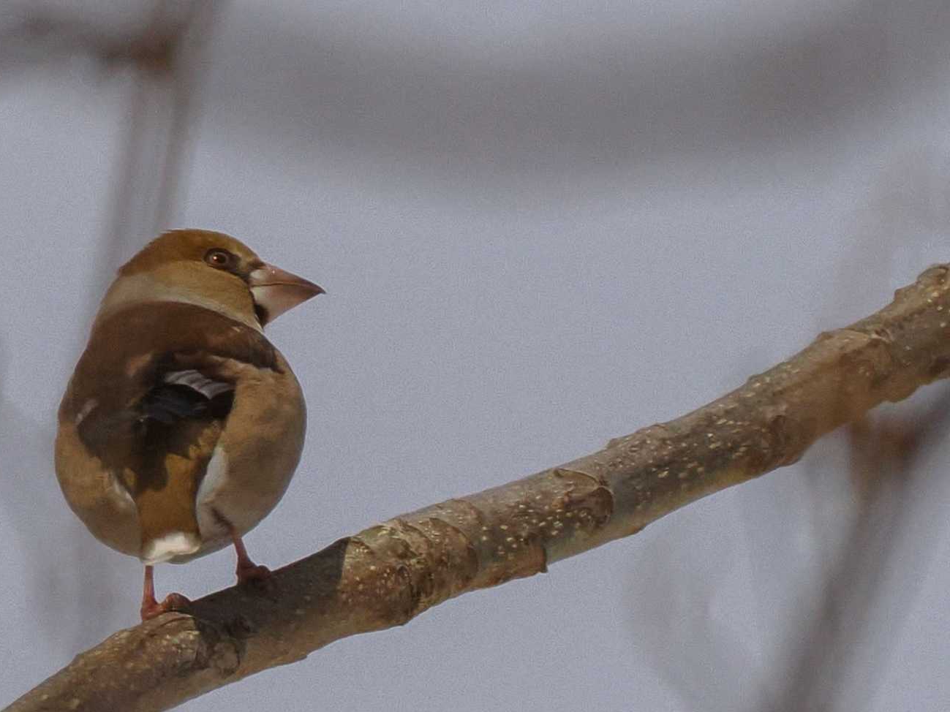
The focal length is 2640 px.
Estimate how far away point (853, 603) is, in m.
0.482
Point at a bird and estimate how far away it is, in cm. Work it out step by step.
Position in the image: (183, 406)
Edges: (148, 618), (213, 232)
Span in pixels = √((213 - 148)² + (618 - 232)²) = 391 px
Real span ≈ 13.0 cm
Distance = focal length × real span / span in pixels = 2640 × 13.0 / 391 = 87.8 cm
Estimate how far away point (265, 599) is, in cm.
77.8
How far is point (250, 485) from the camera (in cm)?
87.1
